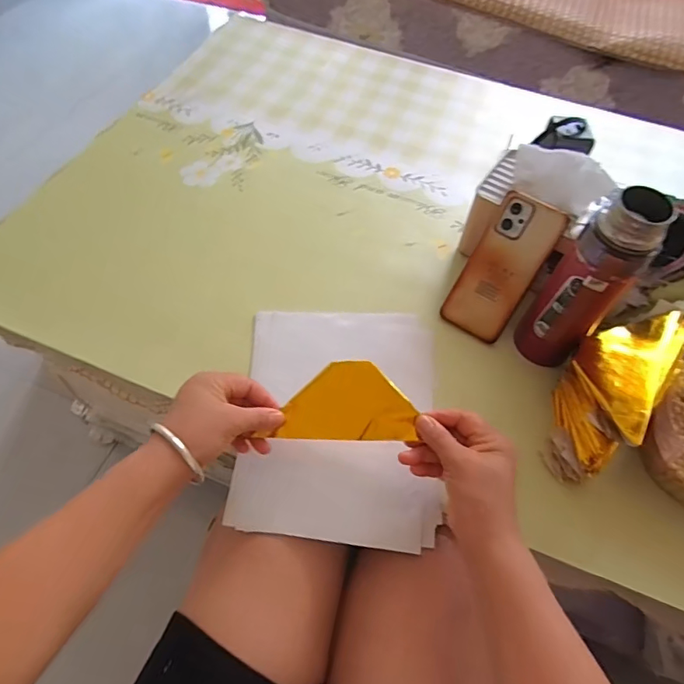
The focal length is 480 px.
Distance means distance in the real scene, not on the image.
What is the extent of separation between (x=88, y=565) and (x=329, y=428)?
0.220 meters

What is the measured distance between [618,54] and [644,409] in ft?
3.559

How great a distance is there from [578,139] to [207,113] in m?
0.561

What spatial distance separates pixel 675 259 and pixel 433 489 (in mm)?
369

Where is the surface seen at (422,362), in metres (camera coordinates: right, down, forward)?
(0.092, 0.024, 0.550)

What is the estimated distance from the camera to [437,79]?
875mm

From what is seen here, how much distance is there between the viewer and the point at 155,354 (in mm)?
596

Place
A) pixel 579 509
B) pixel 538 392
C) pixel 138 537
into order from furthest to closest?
pixel 538 392 > pixel 579 509 > pixel 138 537

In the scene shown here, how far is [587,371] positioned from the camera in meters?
0.480

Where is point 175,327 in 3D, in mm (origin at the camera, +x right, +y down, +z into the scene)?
(-215, -19, 621)

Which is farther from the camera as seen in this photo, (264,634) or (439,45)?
(439,45)

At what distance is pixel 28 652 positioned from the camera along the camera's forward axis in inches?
12.61

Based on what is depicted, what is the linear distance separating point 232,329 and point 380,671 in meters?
0.418

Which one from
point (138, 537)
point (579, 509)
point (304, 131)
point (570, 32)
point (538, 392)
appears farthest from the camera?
point (570, 32)

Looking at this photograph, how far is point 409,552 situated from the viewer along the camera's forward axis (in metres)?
0.451

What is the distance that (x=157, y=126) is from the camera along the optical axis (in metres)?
0.749

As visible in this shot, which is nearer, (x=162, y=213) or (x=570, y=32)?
(x=162, y=213)

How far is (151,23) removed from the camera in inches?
69.97

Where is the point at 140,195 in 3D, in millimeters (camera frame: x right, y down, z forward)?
(-280, -204, 669)

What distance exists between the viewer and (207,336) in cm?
63.1

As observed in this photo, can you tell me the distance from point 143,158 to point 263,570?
584 mm

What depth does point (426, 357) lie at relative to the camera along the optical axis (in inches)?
21.76

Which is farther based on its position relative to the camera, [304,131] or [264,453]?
[304,131]
